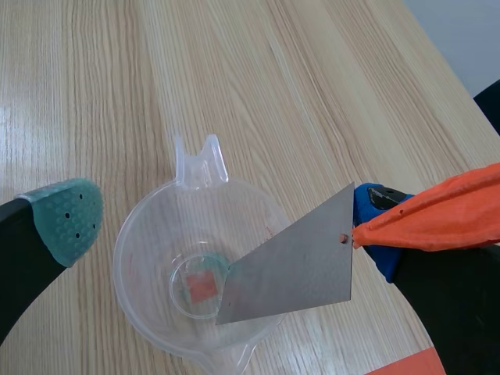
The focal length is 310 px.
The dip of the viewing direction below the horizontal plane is 62°.
